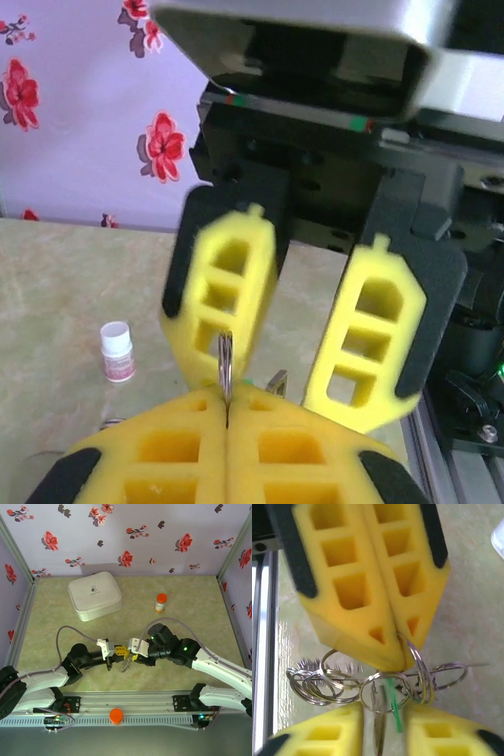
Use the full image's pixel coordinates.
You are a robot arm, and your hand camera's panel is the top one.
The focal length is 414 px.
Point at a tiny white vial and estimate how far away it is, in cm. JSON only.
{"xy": [117, 350], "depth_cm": 37.0}
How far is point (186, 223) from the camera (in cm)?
11.8
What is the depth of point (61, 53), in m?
0.687
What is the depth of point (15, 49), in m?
0.701
